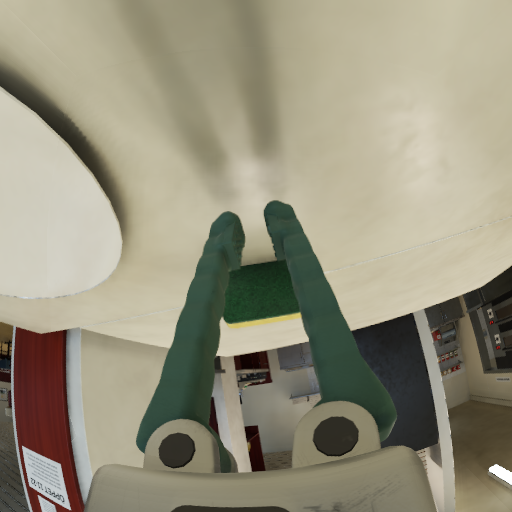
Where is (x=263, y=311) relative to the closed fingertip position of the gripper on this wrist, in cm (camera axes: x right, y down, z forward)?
(0.9, 7.9, 10.5)

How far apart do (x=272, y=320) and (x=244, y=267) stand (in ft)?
0.222

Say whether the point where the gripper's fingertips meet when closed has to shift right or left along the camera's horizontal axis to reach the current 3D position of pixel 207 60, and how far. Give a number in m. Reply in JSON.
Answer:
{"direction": "left", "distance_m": 0.021}

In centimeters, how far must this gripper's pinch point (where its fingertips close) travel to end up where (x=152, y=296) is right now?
24.2

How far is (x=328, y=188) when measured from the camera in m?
0.200

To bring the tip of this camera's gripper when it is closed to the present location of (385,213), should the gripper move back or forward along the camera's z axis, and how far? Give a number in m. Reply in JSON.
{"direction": "forward", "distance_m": 0.073}

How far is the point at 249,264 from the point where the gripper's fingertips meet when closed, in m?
0.135

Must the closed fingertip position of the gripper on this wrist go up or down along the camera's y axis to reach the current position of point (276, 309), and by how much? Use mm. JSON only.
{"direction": "down", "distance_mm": 77}

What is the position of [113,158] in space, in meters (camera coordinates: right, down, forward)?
(-0.087, -0.059, 0.139)

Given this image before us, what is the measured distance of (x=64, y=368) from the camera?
49.9cm

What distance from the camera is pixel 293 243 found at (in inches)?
4.79

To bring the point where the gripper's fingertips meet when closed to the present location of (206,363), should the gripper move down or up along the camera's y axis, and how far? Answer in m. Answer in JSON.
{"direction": "down", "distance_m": 0.054}

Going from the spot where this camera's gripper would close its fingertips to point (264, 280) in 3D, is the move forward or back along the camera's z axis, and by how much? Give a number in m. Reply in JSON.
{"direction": "forward", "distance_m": 0.121}

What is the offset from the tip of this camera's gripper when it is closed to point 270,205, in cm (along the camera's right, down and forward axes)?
(1.0, -1.1, -1.3)

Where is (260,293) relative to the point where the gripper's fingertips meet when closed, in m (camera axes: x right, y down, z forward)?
(0.006, 0.061, 0.114)

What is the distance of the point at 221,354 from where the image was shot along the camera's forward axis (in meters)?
1.085

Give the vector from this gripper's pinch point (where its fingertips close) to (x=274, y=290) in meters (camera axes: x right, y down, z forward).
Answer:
(0.021, 0.057, 0.115)

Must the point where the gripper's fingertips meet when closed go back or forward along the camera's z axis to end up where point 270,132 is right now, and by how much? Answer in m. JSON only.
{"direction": "back", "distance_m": 0.028}

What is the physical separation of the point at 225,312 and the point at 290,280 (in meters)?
0.079

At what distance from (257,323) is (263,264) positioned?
67mm
